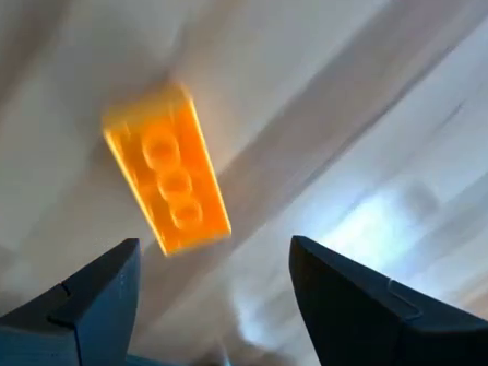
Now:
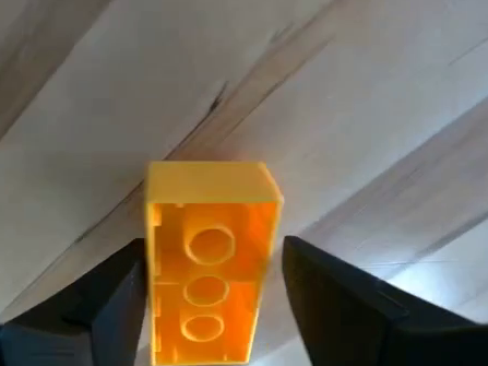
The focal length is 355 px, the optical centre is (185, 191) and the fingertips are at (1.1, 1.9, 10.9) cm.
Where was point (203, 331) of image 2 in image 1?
[189, 219]
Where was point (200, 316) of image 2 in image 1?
[181, 207]
